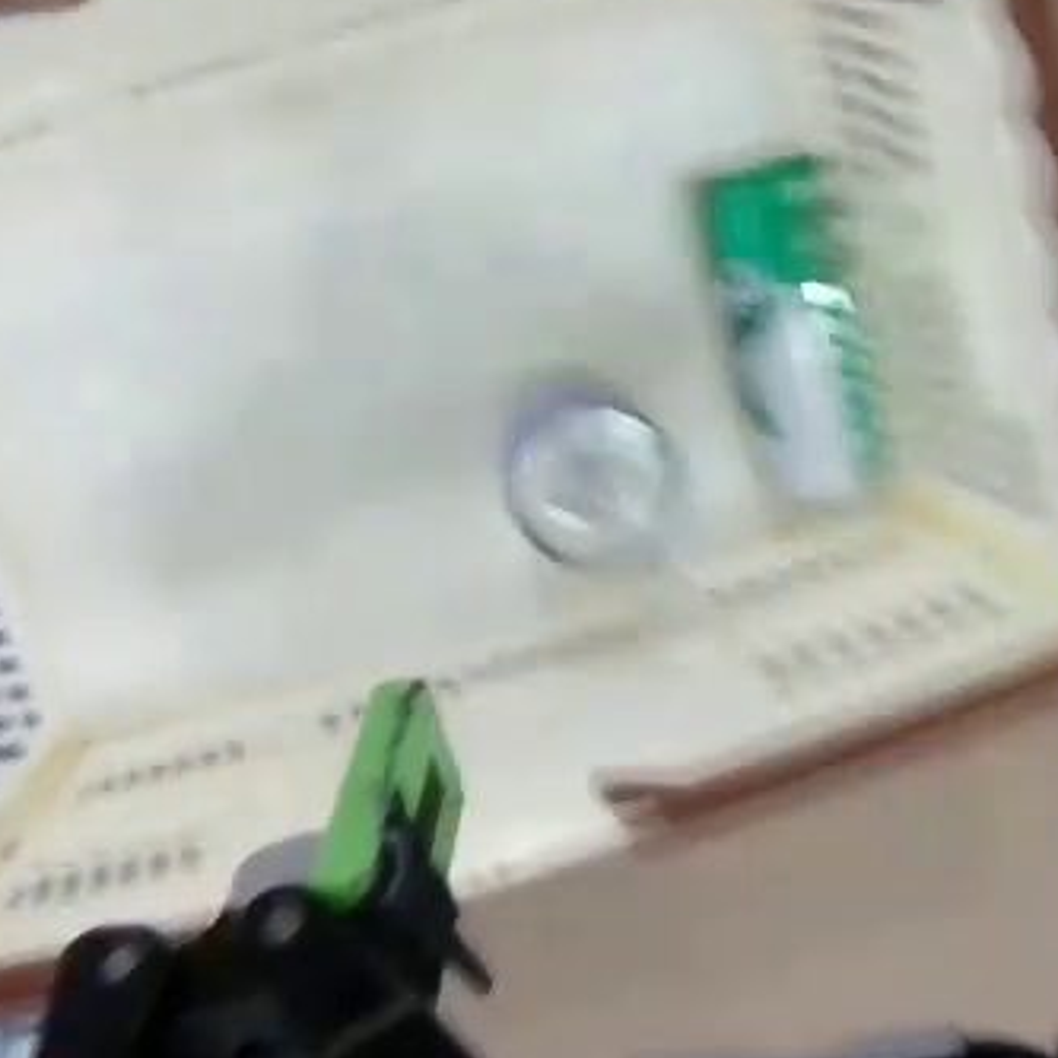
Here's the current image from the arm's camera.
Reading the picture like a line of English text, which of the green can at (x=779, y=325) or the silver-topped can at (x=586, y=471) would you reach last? the green can
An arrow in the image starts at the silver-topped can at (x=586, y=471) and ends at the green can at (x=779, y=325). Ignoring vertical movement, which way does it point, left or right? right
